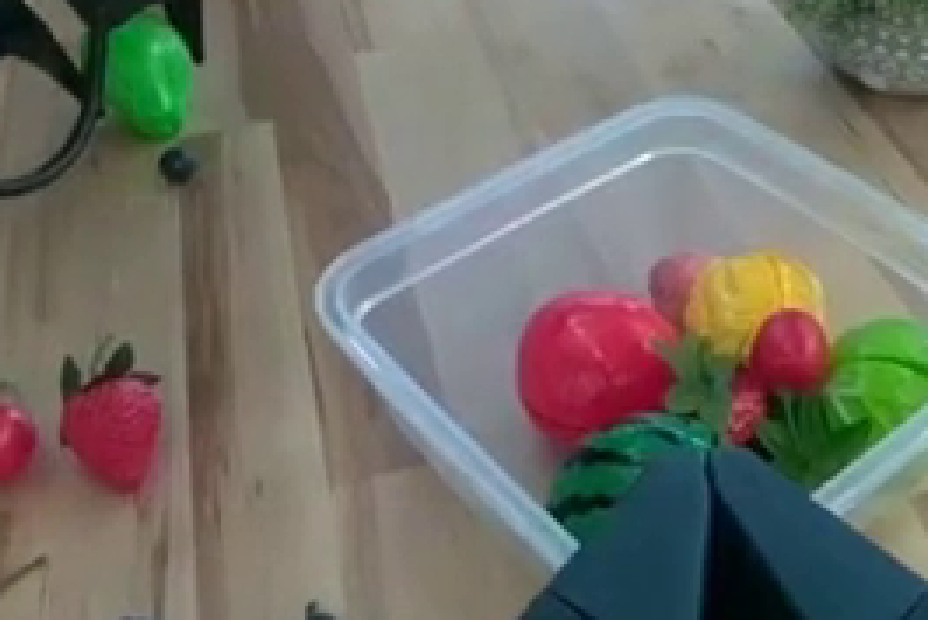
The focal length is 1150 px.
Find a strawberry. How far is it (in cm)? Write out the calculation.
Pixel: (113, 408)
Endpoints: (61, 418), (159, 418)
Size in the image = 159 - 61 = 98 px
Physical size: about 3.1 cm
Distance from the camera = focal length * physical size / size in the image = 1150 * 3.1 / 98 = 36.4 cm
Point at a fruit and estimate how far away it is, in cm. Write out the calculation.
Pixel: (751, 285)
Endpoints: (686, 328), (810, 271)
Size in the image = sqrt((810 - 686)^2 + (328 - 271)^2) = 136 px
Physical size: about 4.5 cm
Distance from the camera = focal length * physical size / size in the image = 1150 * 4.5 / 136 = 38.1 cm
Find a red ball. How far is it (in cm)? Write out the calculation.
Pixel: (597, 334)
Endpoints: (519, 388), (675, 326)
Size in the image = sqrt((675 - 519)^2 + (388 - 326)^2) = 168 px
Physical size: about 5.4 cm
Distance from the camera = focal length * physical size / size in the image = 1150 * 5.4 / 168 = 37.0 cm
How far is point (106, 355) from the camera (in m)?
0.427
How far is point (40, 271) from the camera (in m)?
0.464
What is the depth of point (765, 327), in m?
0.350
